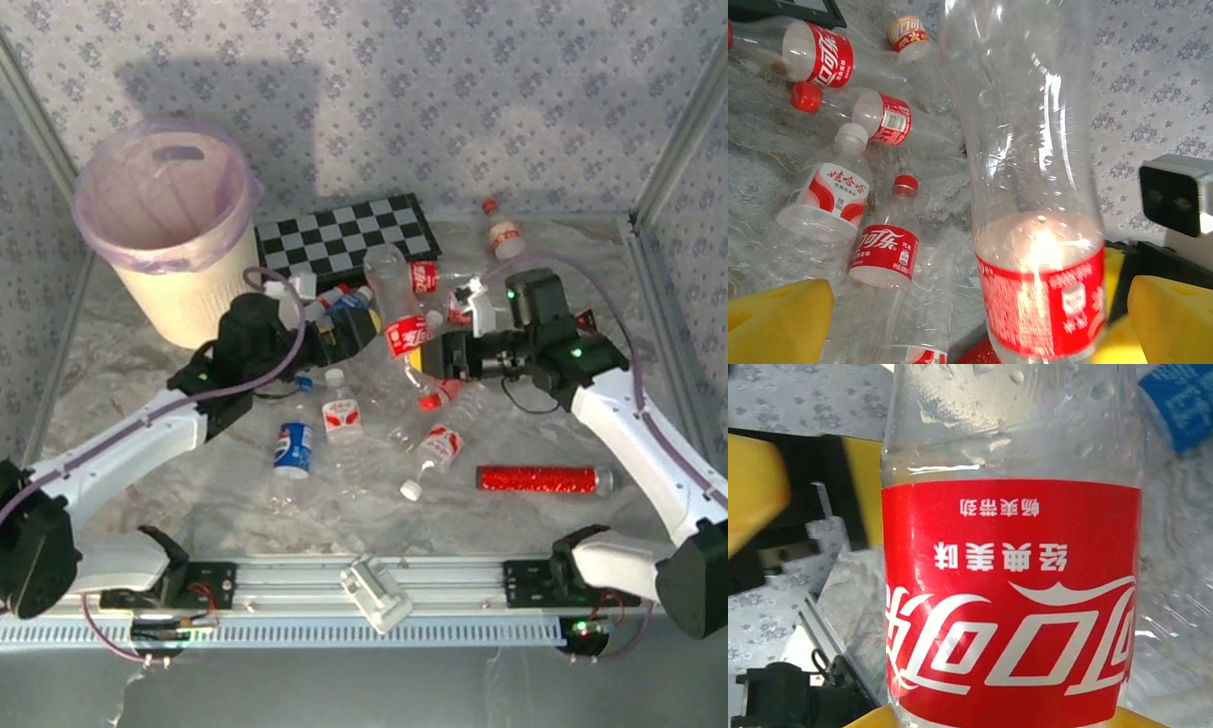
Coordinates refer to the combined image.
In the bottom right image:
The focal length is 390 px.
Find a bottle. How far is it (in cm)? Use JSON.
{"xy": [1012, 604], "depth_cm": 6.8}
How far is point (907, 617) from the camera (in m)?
0.08
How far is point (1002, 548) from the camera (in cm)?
6.7
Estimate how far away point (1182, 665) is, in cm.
28.0
